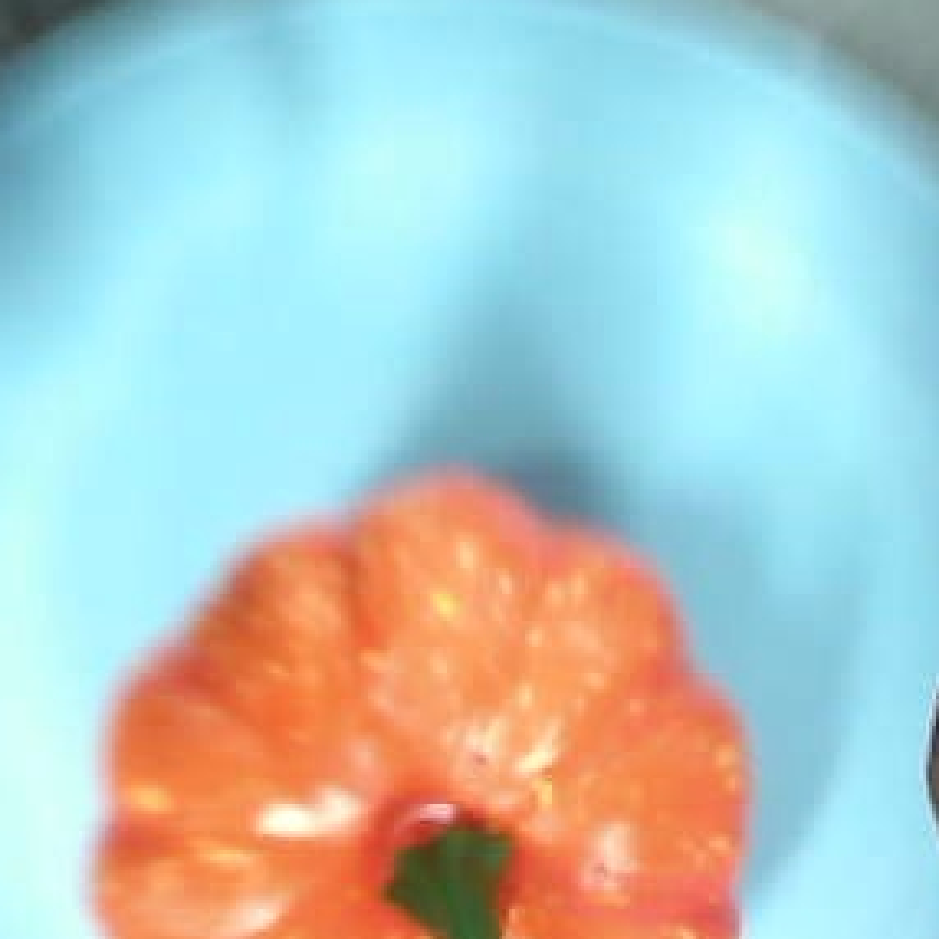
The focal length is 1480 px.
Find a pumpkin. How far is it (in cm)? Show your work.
Pixel: (435, 756)
Edge pixels: (113, 810), (743, 810)
Span in the image = 743 - 113 = 630 px
Actual span ≈ 7.0 cm
Depth = focal length × actual span / span in the image = 1480 × 7.0 / 630 = 16.4 cm
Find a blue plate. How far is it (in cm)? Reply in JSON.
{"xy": [316, 224], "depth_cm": 22.4}
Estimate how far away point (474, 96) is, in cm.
21.6
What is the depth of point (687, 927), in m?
0.160
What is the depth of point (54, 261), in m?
0.219
